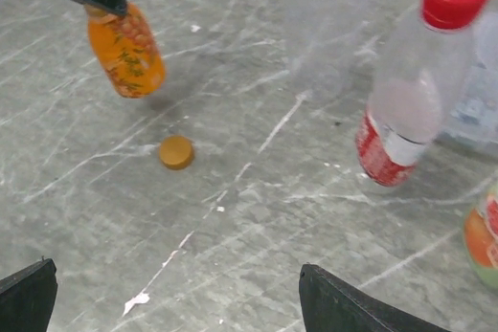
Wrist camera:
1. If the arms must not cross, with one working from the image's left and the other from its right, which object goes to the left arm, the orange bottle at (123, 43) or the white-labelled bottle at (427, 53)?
the orange bottle
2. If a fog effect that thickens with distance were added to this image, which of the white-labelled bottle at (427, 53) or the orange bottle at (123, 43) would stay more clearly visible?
the white-labelled bottle
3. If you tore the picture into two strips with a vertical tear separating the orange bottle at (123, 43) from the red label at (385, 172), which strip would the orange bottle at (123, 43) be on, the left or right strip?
left
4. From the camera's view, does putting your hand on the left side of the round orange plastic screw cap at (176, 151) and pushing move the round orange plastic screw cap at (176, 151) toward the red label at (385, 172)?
yes
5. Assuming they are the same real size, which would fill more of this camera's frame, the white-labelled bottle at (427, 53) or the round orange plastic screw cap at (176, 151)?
the white-labelled bottle
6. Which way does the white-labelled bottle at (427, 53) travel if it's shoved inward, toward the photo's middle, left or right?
left
